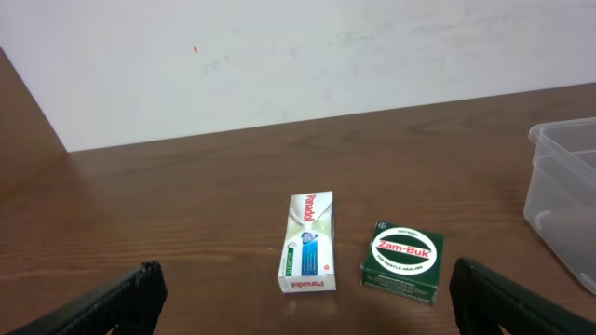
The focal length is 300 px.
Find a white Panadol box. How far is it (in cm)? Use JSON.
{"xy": [307, 271], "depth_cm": 26.7}
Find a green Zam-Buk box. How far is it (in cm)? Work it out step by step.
Position in the image: (402, 261)
Endpoints: (367, 254), (439, 270)
Apparent span = √((439 − 367)² + (270 − 254)²) = 74 px
True span ≈ 6.1 cm
Distance from the camera = focal length × true span ÷ apparent span = 300 × 6.1 ÷ 74 = 24.7 cm
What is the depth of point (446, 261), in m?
0.284
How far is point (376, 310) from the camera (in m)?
0.253
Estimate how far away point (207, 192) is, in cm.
44.3
